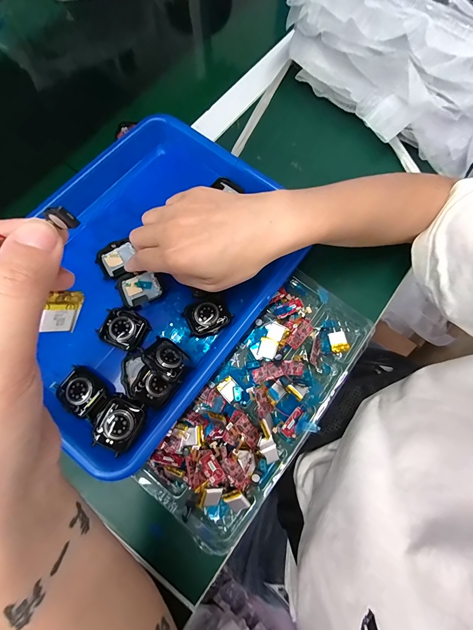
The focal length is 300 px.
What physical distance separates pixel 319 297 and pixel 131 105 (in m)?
1.108

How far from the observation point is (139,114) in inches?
41.23

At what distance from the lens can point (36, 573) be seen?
118 millimetres

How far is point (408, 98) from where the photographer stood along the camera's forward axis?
0.354m

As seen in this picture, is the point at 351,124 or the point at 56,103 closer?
the point at 351,124

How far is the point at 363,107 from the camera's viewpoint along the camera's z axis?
388 millimetres

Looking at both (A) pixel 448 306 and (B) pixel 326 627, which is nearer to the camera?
(B) pixel 326 627

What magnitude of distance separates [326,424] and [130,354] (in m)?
0.259

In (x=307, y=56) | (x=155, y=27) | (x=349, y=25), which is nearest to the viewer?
(x=349, y=25)

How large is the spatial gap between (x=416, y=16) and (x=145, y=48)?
95.7cm

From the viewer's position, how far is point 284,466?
0.904ft

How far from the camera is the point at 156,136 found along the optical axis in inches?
13.91

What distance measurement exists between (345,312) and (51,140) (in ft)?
3.763

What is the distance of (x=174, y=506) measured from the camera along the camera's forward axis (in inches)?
10.16

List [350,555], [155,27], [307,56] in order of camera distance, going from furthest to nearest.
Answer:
[155,27] → [307,56] → [350,555]

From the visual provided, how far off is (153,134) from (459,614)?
0.468m

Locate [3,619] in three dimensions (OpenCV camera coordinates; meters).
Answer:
(-0.085, 0.111, 0.109)

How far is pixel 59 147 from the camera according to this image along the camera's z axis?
100.5 cm

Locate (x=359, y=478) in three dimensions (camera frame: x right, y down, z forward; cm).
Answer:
(10.5, 13.9, 25.3)

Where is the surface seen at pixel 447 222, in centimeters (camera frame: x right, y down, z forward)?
(19.1, -8.3, 26.9)

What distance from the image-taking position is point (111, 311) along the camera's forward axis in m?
0.295

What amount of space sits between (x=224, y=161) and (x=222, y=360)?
22.7 cm

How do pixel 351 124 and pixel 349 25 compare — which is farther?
pixel 351 124
